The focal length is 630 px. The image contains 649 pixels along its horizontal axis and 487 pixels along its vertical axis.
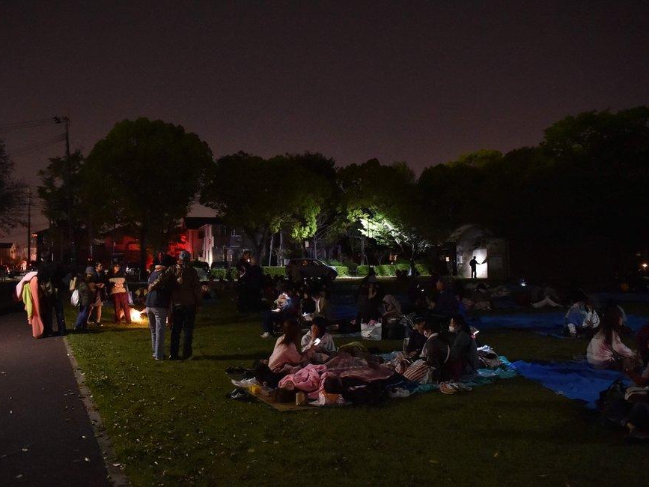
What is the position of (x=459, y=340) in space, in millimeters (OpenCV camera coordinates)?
(2244, 1615, 10497)

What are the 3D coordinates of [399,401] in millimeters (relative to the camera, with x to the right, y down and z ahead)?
(1040, 2202, 8747)

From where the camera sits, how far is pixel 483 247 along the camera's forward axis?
47010 mm

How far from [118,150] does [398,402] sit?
45.8 m

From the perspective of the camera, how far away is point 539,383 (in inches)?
393

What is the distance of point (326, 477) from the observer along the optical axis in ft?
18.7

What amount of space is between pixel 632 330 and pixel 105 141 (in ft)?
145

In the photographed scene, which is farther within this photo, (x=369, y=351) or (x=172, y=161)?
(x=172, y=161)

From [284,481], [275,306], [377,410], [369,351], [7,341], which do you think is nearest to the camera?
[284,481]

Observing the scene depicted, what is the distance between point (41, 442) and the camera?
22.7 ft

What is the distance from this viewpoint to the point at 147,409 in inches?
325

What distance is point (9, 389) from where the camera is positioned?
9.80 m

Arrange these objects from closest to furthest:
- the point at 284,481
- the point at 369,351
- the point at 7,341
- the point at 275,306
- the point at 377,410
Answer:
the point at 284,481 → the point at 377,410 → the point at 369,351 → the point at 7,341 → the point at 275,306

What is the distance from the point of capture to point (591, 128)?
4533cm

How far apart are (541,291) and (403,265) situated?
126 ft

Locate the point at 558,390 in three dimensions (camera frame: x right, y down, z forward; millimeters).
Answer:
(3485, 2196, 9434)

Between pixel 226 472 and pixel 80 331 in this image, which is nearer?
pixel 226 472

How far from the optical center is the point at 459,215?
64.2 m

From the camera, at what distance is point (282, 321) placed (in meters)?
16.0

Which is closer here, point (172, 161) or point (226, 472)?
point (226, 472)

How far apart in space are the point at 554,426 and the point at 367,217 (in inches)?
2083

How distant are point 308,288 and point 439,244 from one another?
44.6 m

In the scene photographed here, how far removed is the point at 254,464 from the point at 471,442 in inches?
93.9
